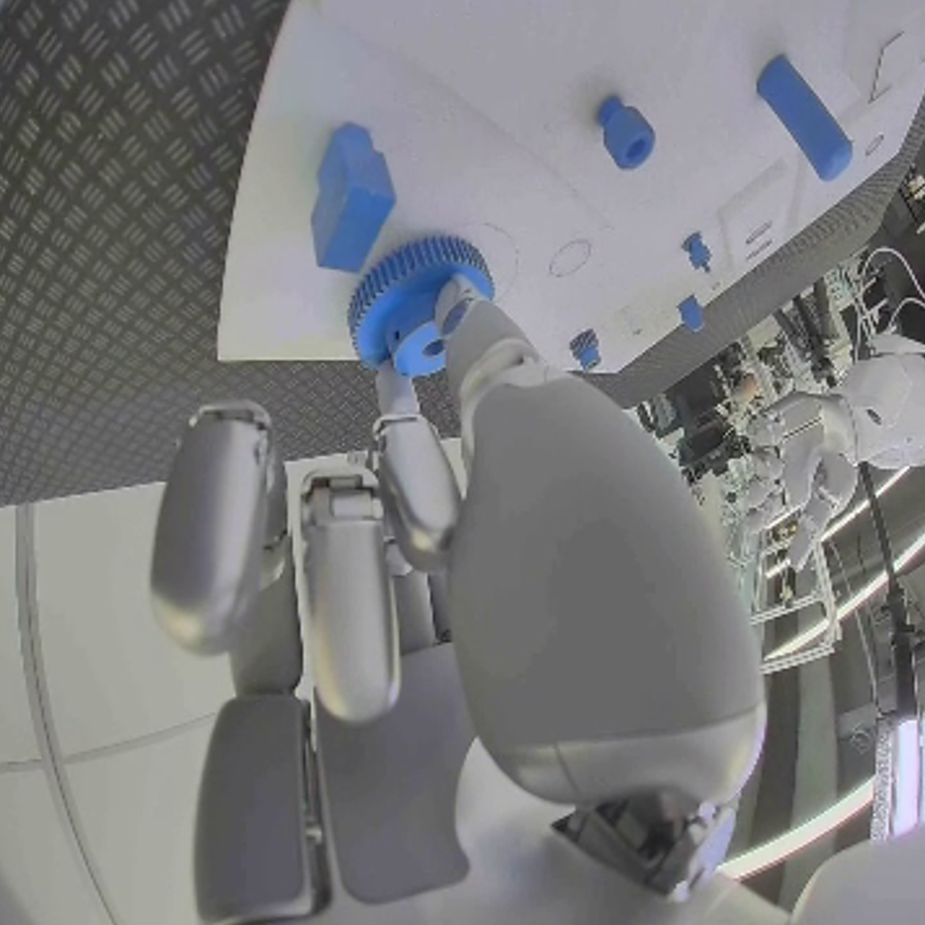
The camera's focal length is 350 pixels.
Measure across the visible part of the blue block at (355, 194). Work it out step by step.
Actual size ≈ 3.0 cm
Opposite edges: (343, 271), (365, 130)
Apparent size = sqrt((365 - 343)^2 + (271 - 130)^2) = 143 px
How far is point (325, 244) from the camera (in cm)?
7.0
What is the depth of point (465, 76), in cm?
6.3
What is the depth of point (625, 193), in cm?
13.4
